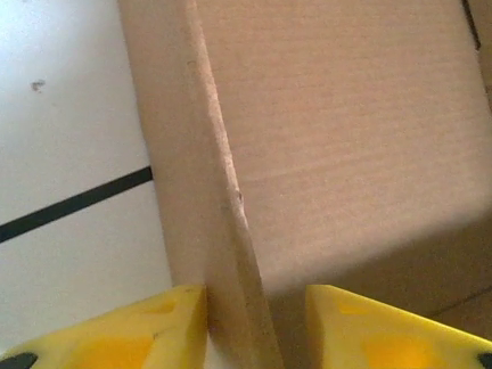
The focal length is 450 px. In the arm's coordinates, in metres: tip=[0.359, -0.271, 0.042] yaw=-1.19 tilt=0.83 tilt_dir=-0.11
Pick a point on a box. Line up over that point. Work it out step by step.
Box: at (372, 52)
Where the gripper would land: (201, 294)
Gap right in the picture ≈ 0.057 m
Gap up in the picture ≈ 0.077 m
Picture right, in the arm's axes = (cos(yaw), sin(yaw)) = (cos(-1.19), sin(-1.19)) = (0.372, -0.928)
Picture up, in the arm's axes = (-sin(yaw), cos(yaw)) = (0.928, 0.372)
Move = gap right × picture right + gap up × picture up = 0.057 × (0.372, -0.928) + 0.077 × (0.928, 0.372) = (0.093, -0.024) m
New position = tip + move = (0.359, -0.271) + (0.093, -0.024) = (0.452, -0.295) m
Length of the move = √(0.093² + (-0.024)²) = 0.096 m
Lined up before moving (within 0.02 m)? 0.096 ≥ 0.02, so no
